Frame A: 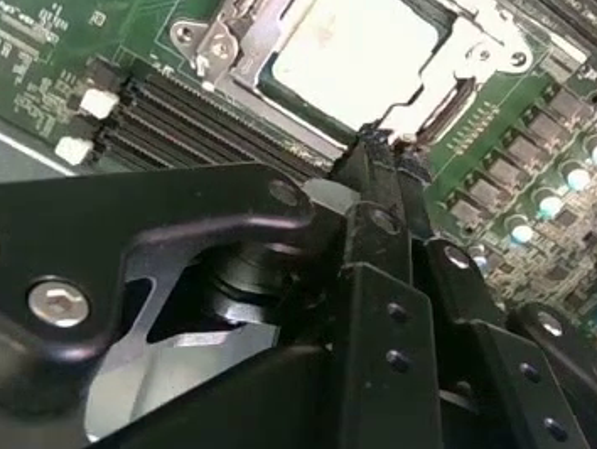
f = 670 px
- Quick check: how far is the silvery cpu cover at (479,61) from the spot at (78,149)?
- 13.4 cm
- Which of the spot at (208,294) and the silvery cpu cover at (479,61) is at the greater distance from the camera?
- the silvery cpu cover at (479,61)
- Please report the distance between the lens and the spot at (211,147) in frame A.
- 23.6 cm
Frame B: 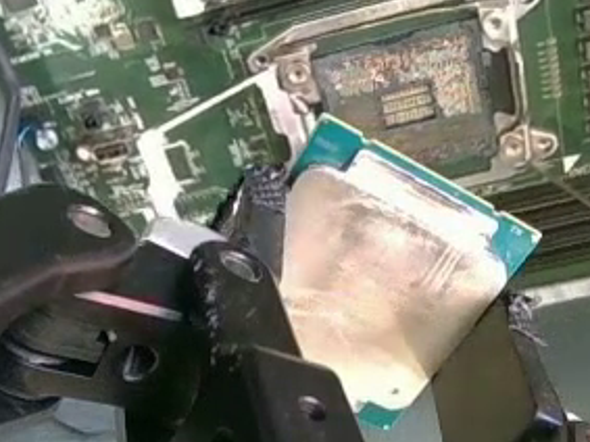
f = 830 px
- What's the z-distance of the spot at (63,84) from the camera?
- 31.2 cm
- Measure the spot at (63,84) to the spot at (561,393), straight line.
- 21.3 cm
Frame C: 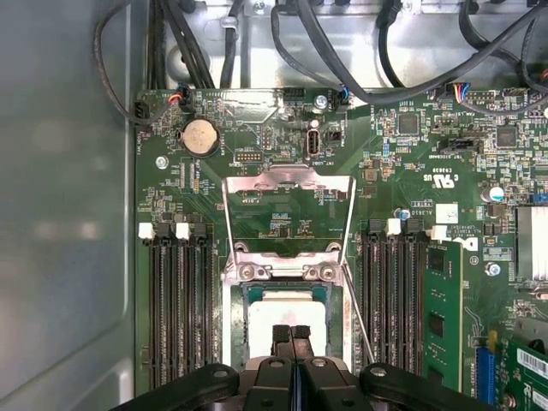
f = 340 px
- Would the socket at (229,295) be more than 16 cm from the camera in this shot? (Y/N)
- Y
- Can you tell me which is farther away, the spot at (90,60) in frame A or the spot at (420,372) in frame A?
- the spot at (90,60) in frame A
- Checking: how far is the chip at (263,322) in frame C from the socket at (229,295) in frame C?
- 2.5 cm
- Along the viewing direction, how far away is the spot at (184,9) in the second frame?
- 27.8 cm
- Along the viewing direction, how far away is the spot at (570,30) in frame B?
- 29.3 cm
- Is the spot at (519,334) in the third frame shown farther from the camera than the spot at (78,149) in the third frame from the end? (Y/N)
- N
